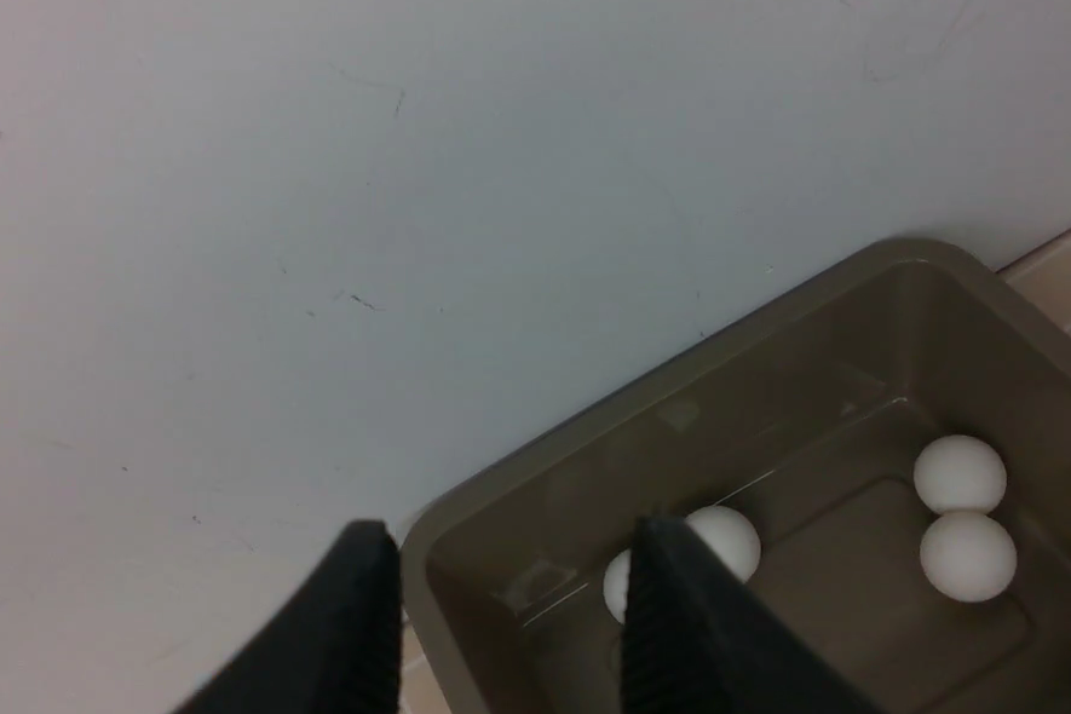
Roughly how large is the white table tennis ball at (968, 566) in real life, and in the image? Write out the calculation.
Actual size ≈ 4.0 cm
Edge pixels: (968, 512), (968, 602)
Apparent size = 602 − 512 = 90 px
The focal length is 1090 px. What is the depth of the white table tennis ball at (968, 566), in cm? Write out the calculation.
Distance from the camera = focal length × actual size / apparent size = 1090 × 4.0 / 90 = 48.4 cm
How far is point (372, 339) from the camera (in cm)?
41.6
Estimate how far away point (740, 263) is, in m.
0.494
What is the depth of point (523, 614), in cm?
55.1
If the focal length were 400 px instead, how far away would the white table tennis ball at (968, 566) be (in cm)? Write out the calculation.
Distance from the camera = focal length × actual size / apparent size = 400 × 4.0 / 90 = 17.8 cm
